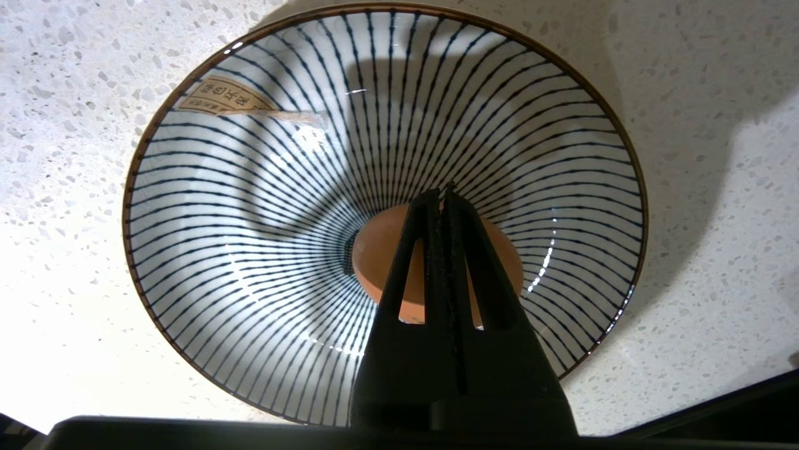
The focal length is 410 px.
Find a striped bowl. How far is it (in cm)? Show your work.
Pixel: (250, 188)
Edge pixels: (128, 263), (632, 152)
Apparent size = √((632 - 128)² + (263 - 152)²) = 516 px
True size ≈ 17.6 cm
Distance from the camera = focal length · true size / apparent size = 410 · 17.6 / 516 = 14.0 cm
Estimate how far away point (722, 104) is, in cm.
14.8
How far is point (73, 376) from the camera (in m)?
0.21
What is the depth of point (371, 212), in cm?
16.1
